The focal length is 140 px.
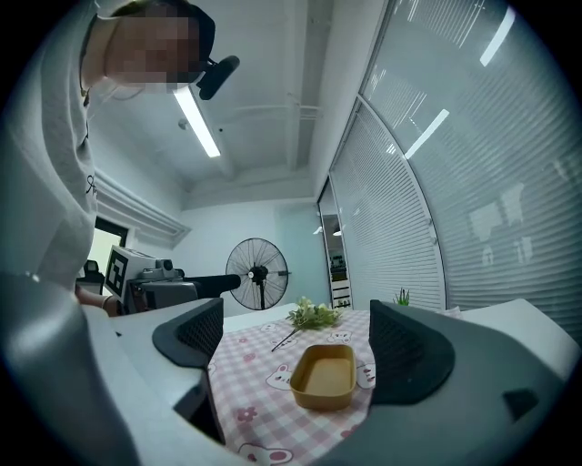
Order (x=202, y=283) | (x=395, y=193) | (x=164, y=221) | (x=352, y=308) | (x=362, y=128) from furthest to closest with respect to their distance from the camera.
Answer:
(x=164, y=221) > (x=352, y=308) > (x=362, y=128) > (x=395, y=193) > (x=202, y=283)

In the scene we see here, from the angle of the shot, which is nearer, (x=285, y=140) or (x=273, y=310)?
(x=273, y=310)

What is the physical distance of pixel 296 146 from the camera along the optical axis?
99.04 inches

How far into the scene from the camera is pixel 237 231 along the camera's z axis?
2620 mm

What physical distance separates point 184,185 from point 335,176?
353.4 cm

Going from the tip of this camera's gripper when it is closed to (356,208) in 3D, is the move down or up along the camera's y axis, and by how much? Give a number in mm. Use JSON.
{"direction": "up", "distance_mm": 299}

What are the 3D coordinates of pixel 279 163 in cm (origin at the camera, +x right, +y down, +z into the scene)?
(-30.3, -171.6, 314.8)

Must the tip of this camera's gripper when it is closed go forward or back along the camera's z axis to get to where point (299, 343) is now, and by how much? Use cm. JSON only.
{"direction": "forward", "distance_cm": 27.7}

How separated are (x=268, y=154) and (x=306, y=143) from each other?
2.826 feet

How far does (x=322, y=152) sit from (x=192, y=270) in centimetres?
330.8

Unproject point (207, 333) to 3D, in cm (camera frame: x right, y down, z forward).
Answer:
(-4.9, 5.9, 6.2)

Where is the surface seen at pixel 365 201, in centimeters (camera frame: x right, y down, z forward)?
(66.2, -28.7, 114.2)

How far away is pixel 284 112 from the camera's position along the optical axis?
6.259 ft

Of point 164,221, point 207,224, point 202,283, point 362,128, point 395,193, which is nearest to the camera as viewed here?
point 202,283

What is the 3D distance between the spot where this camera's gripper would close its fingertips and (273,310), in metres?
0.846

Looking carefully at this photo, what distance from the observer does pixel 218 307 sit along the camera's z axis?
3.10 inches

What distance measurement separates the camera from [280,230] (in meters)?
2.648

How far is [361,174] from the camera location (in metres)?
1.140

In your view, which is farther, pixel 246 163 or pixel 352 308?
pixel 246 163

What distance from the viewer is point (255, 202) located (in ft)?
9.268

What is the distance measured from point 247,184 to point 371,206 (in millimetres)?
2736

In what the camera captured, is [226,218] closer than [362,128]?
No

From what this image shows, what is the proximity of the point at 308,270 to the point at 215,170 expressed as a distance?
10.058 ft

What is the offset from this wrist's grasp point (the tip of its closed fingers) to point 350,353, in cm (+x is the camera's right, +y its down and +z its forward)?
(14.7, 23.5, 14.4)

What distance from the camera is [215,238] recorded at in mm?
2577

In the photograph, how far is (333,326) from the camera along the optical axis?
482 mm

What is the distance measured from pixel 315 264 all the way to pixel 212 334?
2.537 meters
